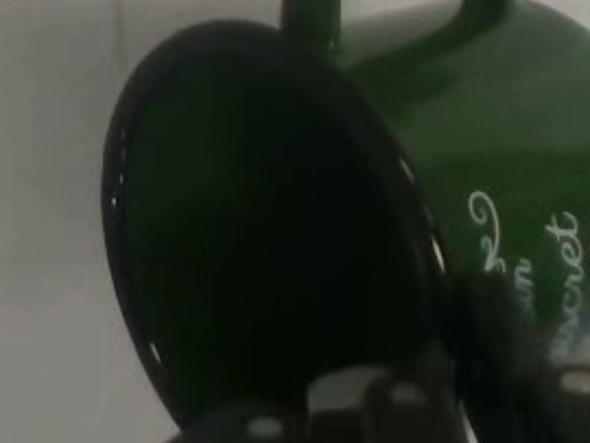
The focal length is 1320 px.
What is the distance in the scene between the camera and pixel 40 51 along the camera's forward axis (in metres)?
0.391

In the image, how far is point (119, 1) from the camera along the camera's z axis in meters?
0.382

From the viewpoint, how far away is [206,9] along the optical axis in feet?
1.242

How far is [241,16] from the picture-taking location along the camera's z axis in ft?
1.237

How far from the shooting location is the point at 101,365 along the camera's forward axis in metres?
0.415
